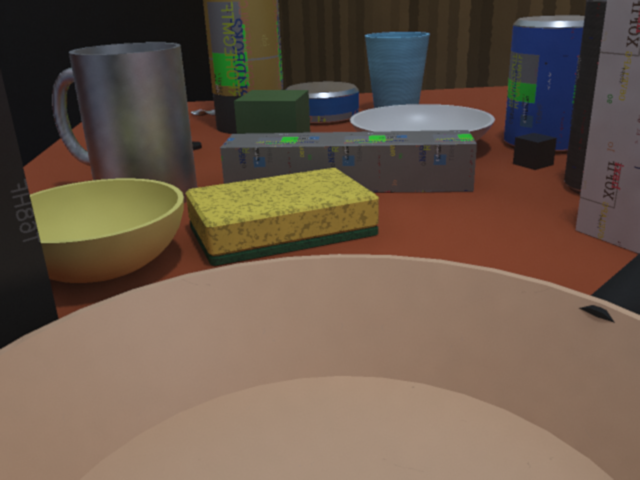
From the camera's viewpoint, the farther of point 619,292 and the box seen at 359,158 is the box seen at 359,158.
From the camera's viewpoint, the farther of the cup seen at 396,66 and the mug seen at 129,113 is the cup.
From the camera's viewpoint, the farther of point 244,327 and the block seen at 534,151 is the block seen at 534,151.
From the camera's viewpoint, the farther of point 134,47 and point 41,53 is point 41,53.
From the camera's viewpoint, the farther of point 583,309 and point 343,17 is point 343,17.
Seen from the camera, point 33,221 lies at a depth of 0.220 meters.
